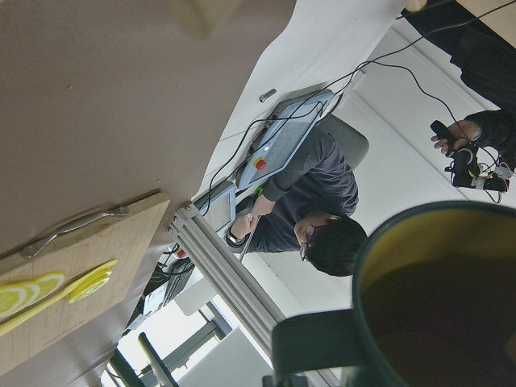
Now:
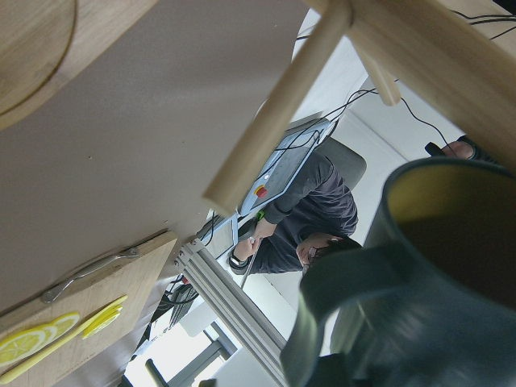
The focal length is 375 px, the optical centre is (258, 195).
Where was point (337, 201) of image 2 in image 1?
[337, 180]
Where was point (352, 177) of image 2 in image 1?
[354, 157]
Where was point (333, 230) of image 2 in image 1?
[332, 209]
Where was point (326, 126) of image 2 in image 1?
[329, 99]
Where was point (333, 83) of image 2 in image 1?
[339, 51]
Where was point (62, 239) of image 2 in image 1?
[42, 185]
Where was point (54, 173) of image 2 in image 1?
[28, 102]
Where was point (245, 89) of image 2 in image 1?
[246, 29]
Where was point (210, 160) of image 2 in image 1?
[207, 112]
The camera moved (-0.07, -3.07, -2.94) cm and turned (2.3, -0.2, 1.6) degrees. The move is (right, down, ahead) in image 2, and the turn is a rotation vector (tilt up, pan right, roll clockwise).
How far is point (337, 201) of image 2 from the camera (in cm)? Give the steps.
Same point in image 1: (337, 180)
Lens distortion: small
Corrected for the turn = (337, 180) rotated by (-2.3, 0.2, -1.6) degrees = (338, 193)
Shift in y = 193 - 201 = -8 px, too small to triangulate
Estimated depth: about 130.5 cm
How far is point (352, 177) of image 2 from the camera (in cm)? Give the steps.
Same point in image 1: (354, 157)
Lens distortion: small
Corrected for the turn = (354, 157) rotated by (-2.3, 0.2, -1.6) degrees = (354, 169)
Shift in y = 169 - 177 = -8 px, too small to triangulate
Estimated depth: about 162.4 cm
